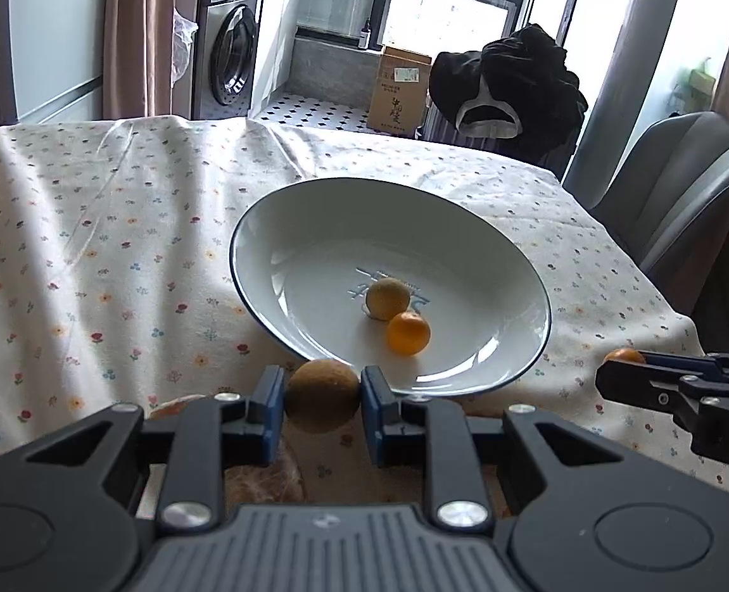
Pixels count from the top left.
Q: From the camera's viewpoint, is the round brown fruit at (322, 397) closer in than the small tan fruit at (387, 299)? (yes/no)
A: yes
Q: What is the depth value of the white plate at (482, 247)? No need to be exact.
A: 35 cm
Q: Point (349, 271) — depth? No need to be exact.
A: 33 cm
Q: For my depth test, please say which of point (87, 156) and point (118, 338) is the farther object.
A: point (87, 156)
